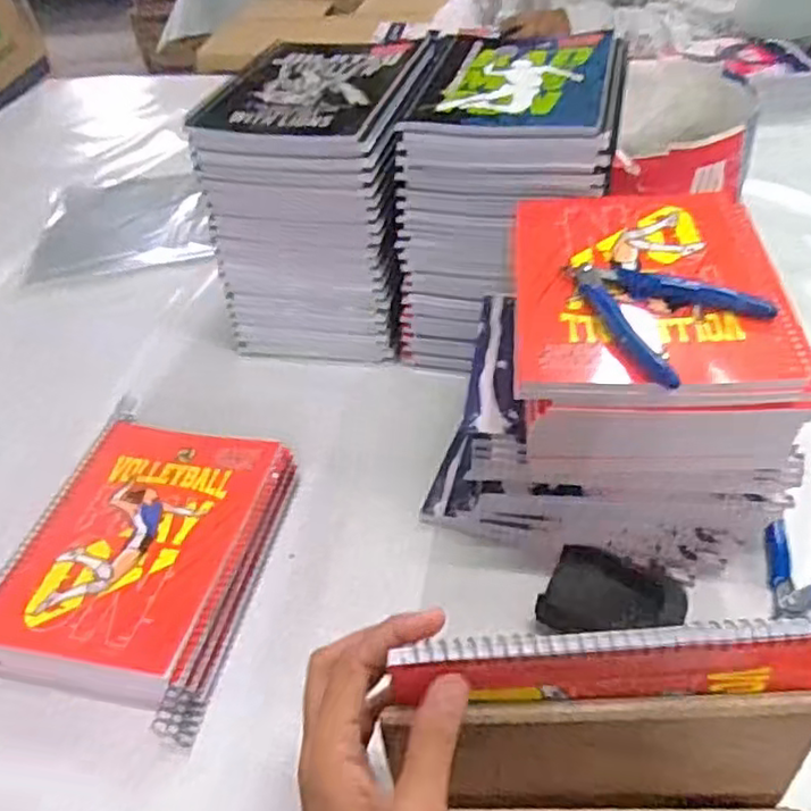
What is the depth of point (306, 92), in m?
0.624
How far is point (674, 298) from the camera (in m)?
0.434
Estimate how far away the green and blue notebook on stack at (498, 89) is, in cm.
60.4
